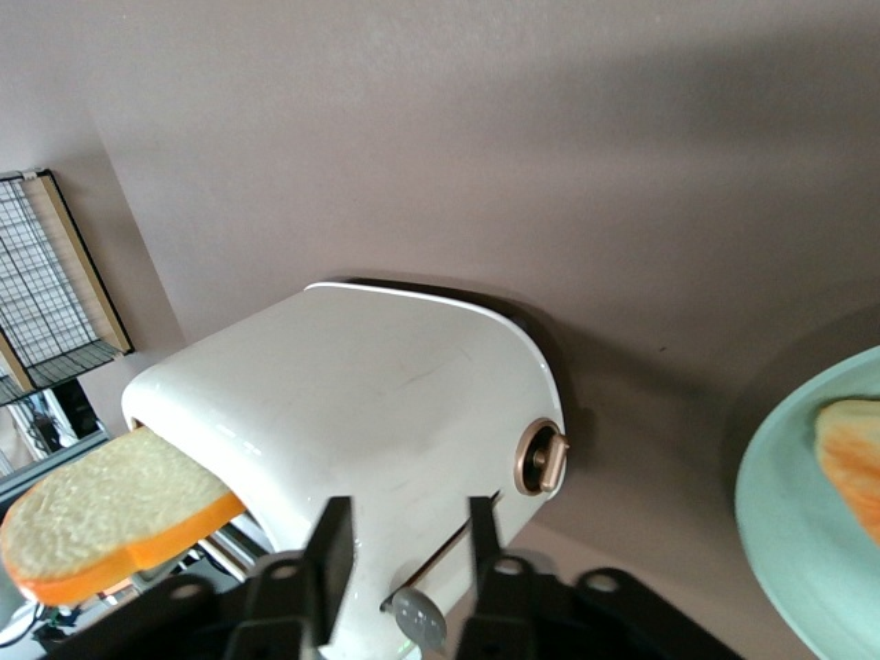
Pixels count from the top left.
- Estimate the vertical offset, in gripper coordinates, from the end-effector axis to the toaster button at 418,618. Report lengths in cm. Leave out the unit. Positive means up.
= -5.5
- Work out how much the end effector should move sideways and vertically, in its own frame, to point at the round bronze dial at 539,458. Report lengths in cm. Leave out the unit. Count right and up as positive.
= 5.6, -2.5
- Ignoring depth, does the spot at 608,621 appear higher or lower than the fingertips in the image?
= Lower
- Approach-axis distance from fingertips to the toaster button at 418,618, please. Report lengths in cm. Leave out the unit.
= 2.9
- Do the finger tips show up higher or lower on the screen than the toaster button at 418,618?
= Higher
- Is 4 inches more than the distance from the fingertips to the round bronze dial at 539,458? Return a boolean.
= False
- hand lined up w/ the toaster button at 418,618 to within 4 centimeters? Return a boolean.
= False
